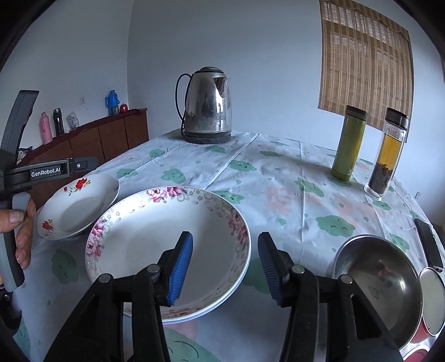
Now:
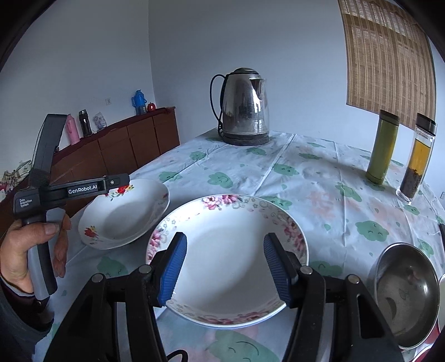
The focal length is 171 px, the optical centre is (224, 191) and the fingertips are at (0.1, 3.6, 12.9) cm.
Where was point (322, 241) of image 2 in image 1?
[275, 236]
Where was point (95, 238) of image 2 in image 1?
[50, 231]
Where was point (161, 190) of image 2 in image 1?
[114, 184]
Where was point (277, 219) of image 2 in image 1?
[221, 212]
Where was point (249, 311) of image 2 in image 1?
[181, 306]
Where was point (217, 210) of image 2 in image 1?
[162, 202]
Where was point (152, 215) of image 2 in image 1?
[103, 209]
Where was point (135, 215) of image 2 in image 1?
[88, 209]
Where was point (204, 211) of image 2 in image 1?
[149, 203]
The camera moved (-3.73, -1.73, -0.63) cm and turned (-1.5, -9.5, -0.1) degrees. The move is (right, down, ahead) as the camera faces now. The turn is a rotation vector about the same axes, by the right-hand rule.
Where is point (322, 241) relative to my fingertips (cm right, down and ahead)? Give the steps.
In image 1: (275, 236)
Lens distortion: too large to triangulate
Depth ≈ 20.2 cm
Right of the camera ≈ 13.7 cm
Down from the camera ≈ 6.9 cm
From the fingertips = (right, down, depth) - fingertips = (13.7, 6.9, 20.2) - (0.1, 3.6, 12.9) = (13.6, 3.3, 7.3) cm
If I closed now, would that point be between the fingertips? no
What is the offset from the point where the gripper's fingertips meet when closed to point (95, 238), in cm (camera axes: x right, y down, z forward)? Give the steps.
In image 1: (50, 231)
Lens distortion: too large to triangulate
Depth ≈ 20.2 cm
Right of the camera ≈ -20.0 cm
Down from the camera ≈ 7.3 cm
From the fingertips = (right, down, depth) - fingertips = (-20.0, 7.3, 20.2) - (0.1, 3.6, 12.9) = (-20.1, 3.7, 7.3) cm
If I closed now, would that point be between the fingertips? no
